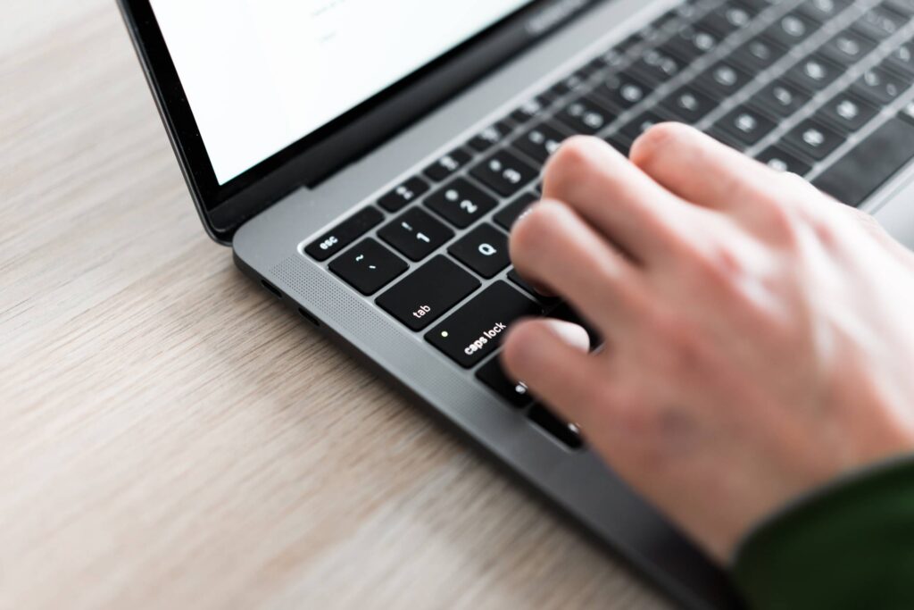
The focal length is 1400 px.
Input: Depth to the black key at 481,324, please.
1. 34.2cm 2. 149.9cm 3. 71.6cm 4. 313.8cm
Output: 1
